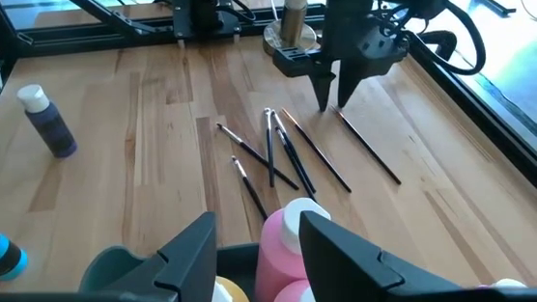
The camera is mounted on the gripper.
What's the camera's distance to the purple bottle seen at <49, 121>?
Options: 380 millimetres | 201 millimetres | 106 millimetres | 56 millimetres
380 millimetres
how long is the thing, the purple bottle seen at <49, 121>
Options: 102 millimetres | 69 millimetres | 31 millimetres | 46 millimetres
102 millimetres
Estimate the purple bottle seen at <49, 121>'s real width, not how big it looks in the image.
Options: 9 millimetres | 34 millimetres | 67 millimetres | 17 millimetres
34 millimetres
